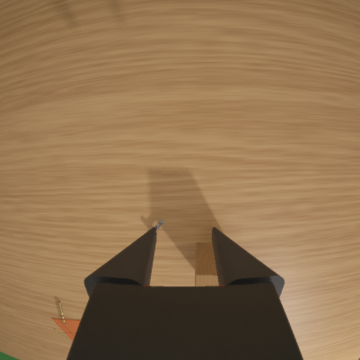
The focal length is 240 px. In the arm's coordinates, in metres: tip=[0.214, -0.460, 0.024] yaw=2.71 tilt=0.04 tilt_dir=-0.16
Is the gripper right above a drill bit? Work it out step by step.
Drill bit: pixel (61, 311)
Spot straight below the gripper: (187, 185)
Gap right in the image ≈ -0.228 m
Gap up in the image ≈ -0.251 m
Image right, in the arm's axes = (cos(yaw), sin(yaw)) = (cos(2.71), sin(2.71)) = (-0.908, 0.418)
Image up, in the arm's axes = (-sin(yaw), cos(yaw)) = (-0.418, -0.908)
Move = gap right × image right + gap up × image up = -0.228 × (-0.908, 0.418) + (-0.251) × (-0.418, -0.908) = (0.312, 0.133) m
Target = tip + move = (0.214, -0.460) + (0.312, 0.133) = (0.526, -0.327) m
Distance to move = √(0.312² + 0.133²) = 0.339 m
Lined up (within 0.02 m)? 0.339 ≥ 0.02, so no
